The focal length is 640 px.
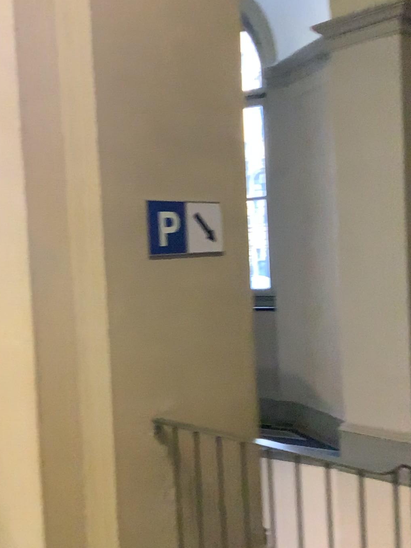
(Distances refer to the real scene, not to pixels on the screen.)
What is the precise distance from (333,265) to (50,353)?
2.84 meters

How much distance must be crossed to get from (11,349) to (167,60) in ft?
4.15

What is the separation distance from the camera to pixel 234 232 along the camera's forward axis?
9.23ft

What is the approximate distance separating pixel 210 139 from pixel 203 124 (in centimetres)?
7

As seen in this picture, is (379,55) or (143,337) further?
(379,55)

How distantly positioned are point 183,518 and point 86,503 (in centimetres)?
43

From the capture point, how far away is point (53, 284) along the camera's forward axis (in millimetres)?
2348

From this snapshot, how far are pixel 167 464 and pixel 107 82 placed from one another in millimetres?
1456

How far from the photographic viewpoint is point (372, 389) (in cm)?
458

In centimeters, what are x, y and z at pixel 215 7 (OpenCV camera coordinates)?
(5, -114, 274)

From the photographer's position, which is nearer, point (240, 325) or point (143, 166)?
point (143, 166)

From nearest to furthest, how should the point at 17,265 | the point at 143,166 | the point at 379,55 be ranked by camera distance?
the point at 17,265
the point at 143,166
the point at 379,55

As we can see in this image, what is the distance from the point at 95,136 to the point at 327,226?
2.89 metres

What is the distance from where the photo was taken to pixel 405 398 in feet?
14.8

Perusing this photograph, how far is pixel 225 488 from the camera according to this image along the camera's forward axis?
9.09 ft

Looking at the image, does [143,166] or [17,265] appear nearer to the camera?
[17,265]

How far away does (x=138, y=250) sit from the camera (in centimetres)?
241

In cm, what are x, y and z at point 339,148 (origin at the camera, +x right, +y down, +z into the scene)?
(97, -91, 463)

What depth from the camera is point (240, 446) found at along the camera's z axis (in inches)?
112

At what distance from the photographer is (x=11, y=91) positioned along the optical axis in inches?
87.4

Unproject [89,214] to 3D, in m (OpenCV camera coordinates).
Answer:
(-0.41, -0.21, 2.27)

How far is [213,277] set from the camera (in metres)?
2.73

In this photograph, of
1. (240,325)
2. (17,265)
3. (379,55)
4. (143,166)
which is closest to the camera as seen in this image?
(17,265)
